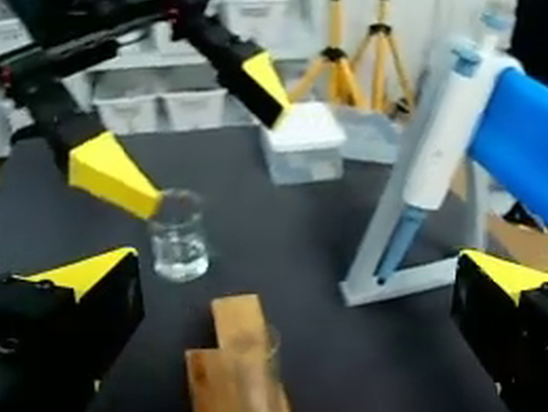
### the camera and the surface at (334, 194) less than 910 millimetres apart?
yes

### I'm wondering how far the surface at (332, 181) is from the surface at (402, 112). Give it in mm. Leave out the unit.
2034

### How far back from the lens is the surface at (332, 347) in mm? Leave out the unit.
407

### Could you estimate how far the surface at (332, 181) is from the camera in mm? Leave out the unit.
630

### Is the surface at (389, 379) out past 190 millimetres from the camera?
yes

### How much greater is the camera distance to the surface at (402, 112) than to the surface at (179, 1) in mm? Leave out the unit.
2253

